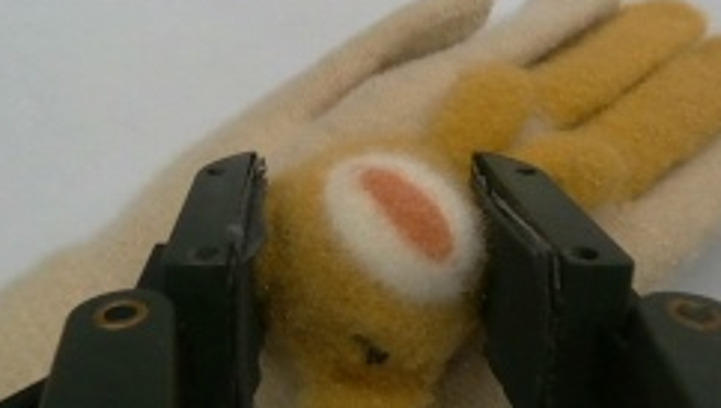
Input: The point at [13, 25] vs the point at [40, 227], which is nearer the lens?
Output: the point at [40, 227]
Input: closer to camera: the point at [490, 69] or the point at [183, 87]?
Output: the point at [490, 69]
Input: In three-dimensional space, how far apart are the point at [144, 46] and the point at [40, 227], in mm?
Output: approximately 59 millimetres
